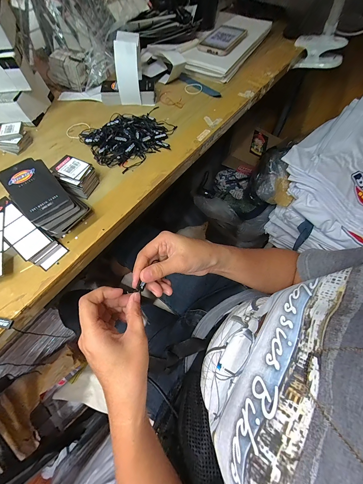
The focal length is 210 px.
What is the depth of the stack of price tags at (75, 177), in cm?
33.1
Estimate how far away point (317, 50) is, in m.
0.580
